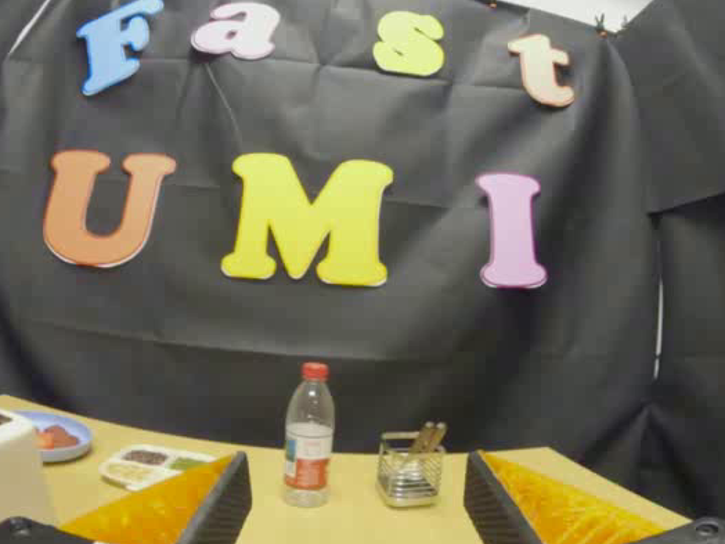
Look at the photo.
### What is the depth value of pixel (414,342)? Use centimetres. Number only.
94.1

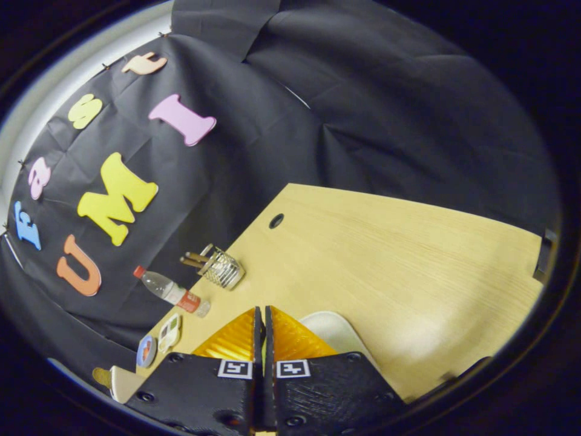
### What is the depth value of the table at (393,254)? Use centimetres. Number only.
23.8

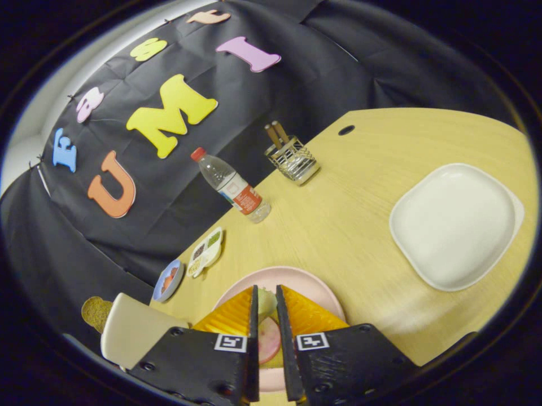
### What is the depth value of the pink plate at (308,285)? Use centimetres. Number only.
18.1

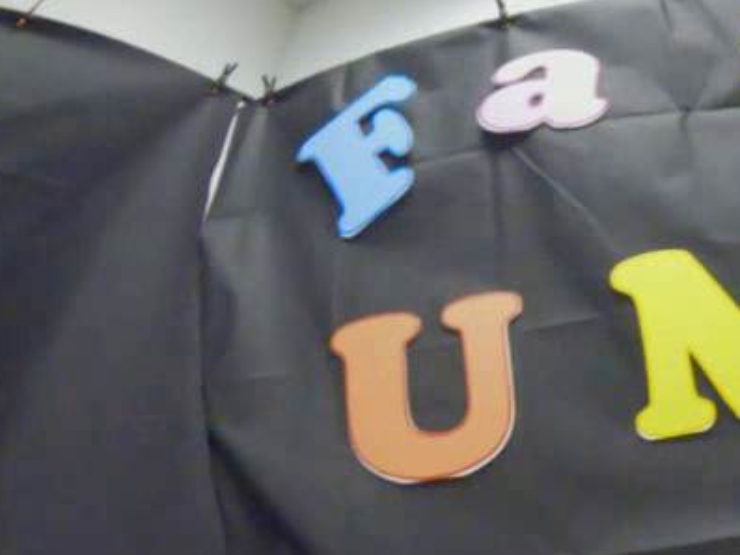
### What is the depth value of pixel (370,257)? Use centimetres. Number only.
106.4

